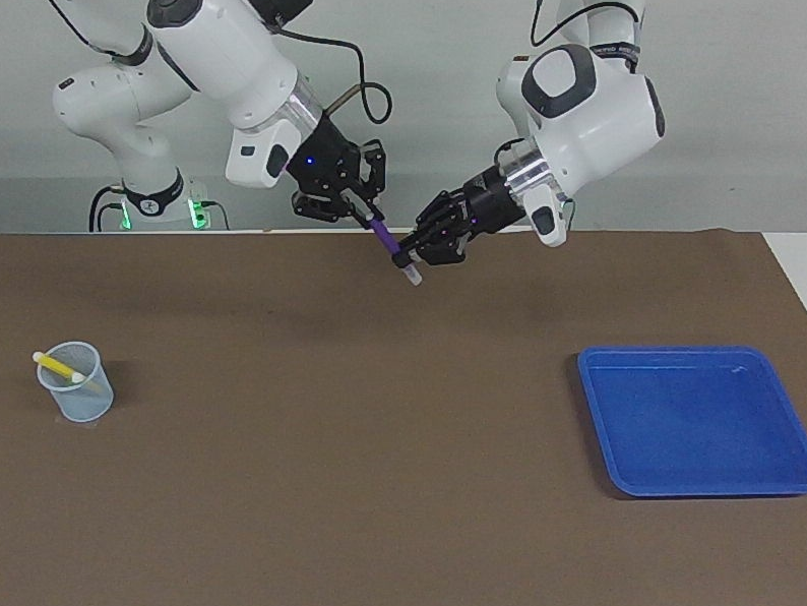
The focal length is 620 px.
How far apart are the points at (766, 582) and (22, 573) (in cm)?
102.4
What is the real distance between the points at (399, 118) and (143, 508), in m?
1.30
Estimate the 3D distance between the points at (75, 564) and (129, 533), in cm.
7.9
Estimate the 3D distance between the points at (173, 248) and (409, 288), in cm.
46.4
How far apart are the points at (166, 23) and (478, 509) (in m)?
0.73
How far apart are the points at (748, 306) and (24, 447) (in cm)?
127.4
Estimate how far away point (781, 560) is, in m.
0.88
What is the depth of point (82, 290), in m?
1.14
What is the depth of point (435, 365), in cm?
106.7
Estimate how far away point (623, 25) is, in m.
0.82
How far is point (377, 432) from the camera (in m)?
0.99
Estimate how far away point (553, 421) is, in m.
1.00
